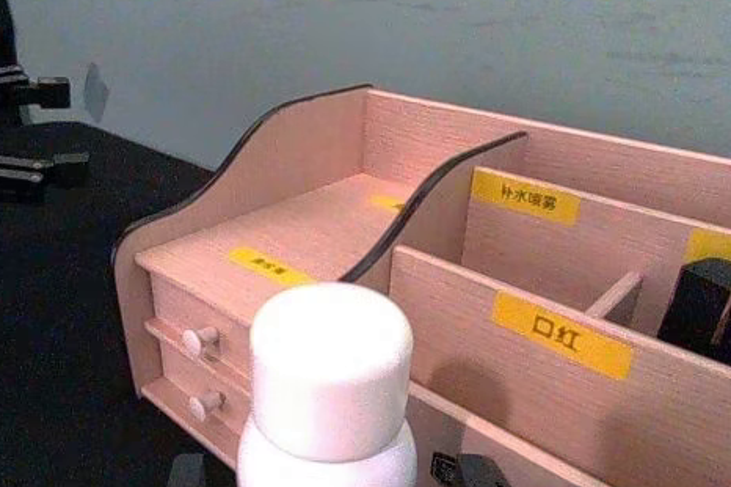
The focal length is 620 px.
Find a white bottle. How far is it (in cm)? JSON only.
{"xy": [327, 451], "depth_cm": 13.0}
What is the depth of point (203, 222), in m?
0.323
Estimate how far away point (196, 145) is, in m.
0.680
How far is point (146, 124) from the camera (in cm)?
73.4
